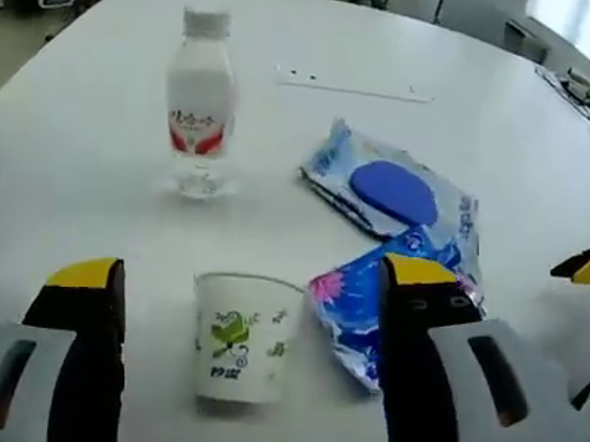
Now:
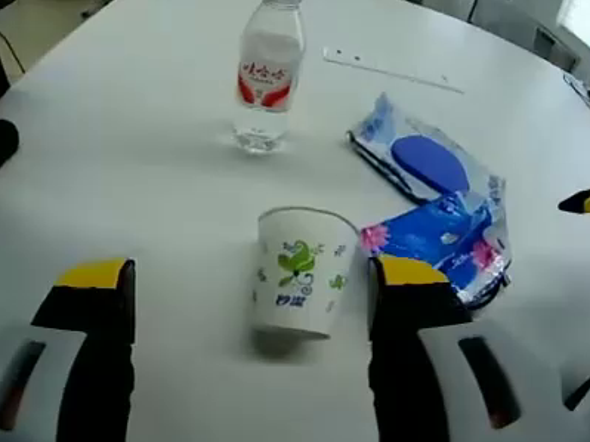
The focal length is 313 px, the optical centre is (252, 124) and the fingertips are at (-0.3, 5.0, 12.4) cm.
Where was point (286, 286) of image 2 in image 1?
[220, 358]
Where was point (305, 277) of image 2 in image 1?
[239, 349]
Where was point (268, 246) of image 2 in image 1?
[202, 313]
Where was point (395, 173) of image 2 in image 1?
[353, 209]
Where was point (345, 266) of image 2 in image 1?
[286, 332]
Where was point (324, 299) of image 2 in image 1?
[261, 371]
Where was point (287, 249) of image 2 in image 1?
[220, 319]
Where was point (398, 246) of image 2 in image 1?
[353, 294]
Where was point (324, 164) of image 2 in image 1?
[274, 205]
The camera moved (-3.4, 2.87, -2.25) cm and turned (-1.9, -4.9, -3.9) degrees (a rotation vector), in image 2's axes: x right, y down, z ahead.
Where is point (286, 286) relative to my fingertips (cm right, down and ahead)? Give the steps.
Same point in image 1: (220, 358)
Lens distortion: too large to triangulate
Depth by eye ≈ 16.5 cm
Right of the camera ≈ 2.0 cm
Down from the camera ≈ 9.4 cm
Offset = (right, down, depth) − fingertips = (2.0, 9.4, 16.5) − (-0.3, 5.0, 12.4) = (2.3, 4.4, 4.1) cm
Is that point where the fingertips would close? no
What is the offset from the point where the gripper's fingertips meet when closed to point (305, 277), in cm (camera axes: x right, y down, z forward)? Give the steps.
Same point in image 1: (239, 349)
Lens distortion: too large to triangulate
Depth by eye ≈ 16.7 cm
Right of the camera ≈ 3.1 cm
Down from the camera ≈ 9.0 cm
Offset = (right, down, depth) − fingertips = (3.1, 9.0, 16.7) − (-0.3, 5.0, 12.4) = (3.4, 4.0, 4.3) cm
Is that point where the fingertips would close? no
